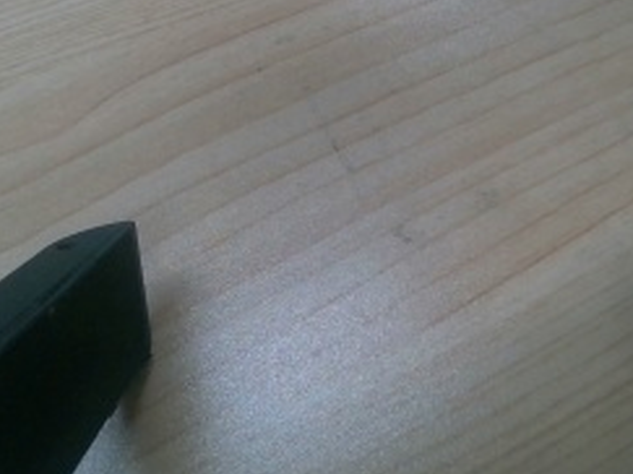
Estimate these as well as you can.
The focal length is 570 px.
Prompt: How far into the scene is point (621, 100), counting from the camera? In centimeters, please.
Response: 11.4 cm

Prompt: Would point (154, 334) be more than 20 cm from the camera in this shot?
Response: No

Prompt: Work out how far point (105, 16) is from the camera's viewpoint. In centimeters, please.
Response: 13.2 cm

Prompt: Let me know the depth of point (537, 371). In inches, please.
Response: 3.7 in

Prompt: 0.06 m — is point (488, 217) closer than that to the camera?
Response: No

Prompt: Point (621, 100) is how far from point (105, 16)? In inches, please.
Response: 4.6 in

